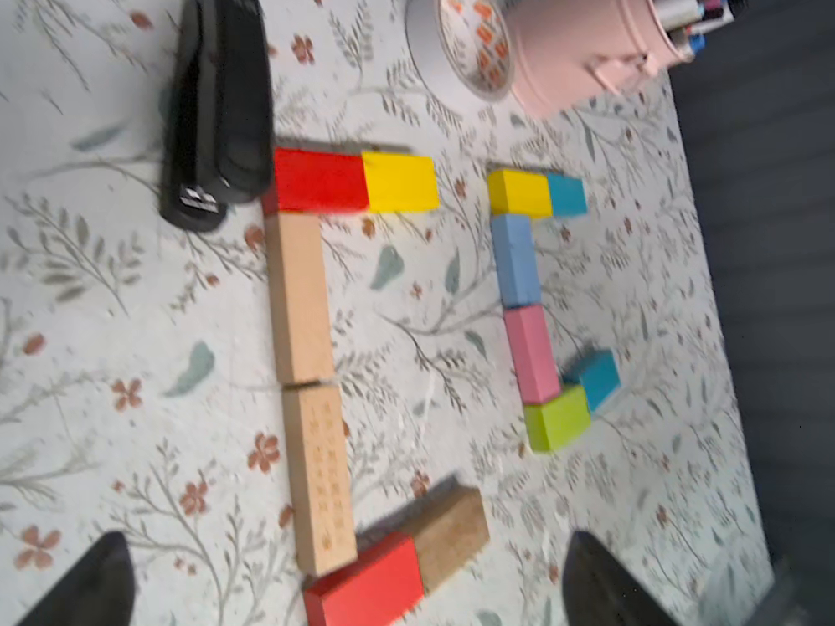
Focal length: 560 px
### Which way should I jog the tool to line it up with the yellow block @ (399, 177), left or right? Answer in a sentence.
Measured against the claw, the yellow block @ (399, 177) lies right.

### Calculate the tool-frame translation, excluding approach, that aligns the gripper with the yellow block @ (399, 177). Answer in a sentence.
Aligning the claw with the yellow block @ (399, 177) in gripper coordinates takes 32 millimeters to the right and 28 millimeters down.

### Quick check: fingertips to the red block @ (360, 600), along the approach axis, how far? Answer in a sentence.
In the pointing direction, the distance still to close between the jaws and the red block @ (360, 600) is 97 millimeters.

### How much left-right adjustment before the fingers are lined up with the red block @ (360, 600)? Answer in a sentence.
The lateral offset of the red block @ (360, 600) from the gripper fingertips is 7 millimeters to the right.

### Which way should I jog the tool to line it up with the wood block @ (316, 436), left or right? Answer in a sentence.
Relative to the end effector, the wood block @ (316, 436) falls on the left.

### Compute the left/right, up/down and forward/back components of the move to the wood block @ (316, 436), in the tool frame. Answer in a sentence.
In the end effector's frame, the offset from the fingertips to the wood block @ (316, 436) is 13 millimeters to the left, 103 millimeters down and 130 millimeters forward.

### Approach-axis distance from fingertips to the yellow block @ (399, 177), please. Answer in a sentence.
Along the tool axis, the yellow block @ (399, 177) sits beyond the tool tip by 242 millimeters.

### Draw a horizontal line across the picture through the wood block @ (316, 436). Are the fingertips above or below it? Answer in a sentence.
In the picture, the fingertips are below the wood block @ (316, 436).

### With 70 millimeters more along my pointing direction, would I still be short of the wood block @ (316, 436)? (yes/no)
Yes.

